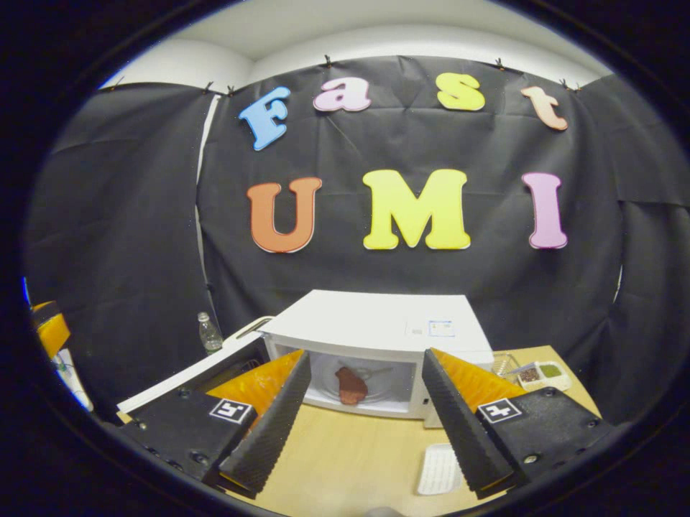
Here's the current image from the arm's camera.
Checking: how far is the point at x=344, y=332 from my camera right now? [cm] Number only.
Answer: 38.4
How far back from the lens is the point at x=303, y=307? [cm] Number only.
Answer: 51.4
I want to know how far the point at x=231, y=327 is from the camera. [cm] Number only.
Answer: 94.1
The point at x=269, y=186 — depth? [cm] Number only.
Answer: 81.8
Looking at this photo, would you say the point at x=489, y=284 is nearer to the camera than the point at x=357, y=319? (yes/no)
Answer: No
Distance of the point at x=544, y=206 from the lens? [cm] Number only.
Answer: 56.5
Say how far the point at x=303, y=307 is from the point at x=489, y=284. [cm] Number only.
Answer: 61.4
